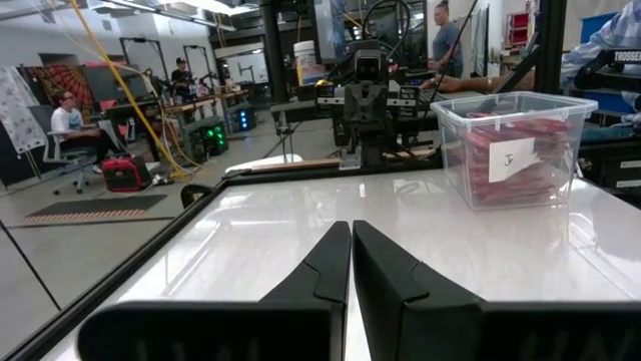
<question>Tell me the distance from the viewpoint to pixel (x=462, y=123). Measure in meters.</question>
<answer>I'd say 0.463 meters.</answer>
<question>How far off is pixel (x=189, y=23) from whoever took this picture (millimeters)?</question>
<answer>Estimated at 5167 millimeters.</answer>
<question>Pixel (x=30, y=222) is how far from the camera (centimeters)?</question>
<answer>Estimated at 342.5 centimeters.</answer>
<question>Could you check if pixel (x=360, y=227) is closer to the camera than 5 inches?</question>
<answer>Yes</answer>
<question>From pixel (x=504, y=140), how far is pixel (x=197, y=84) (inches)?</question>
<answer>Roughly 200.3 inches in a straight line.</answer>
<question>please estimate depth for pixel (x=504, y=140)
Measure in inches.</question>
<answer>Roughly 18.1 inches from the viewpoint.</answer>
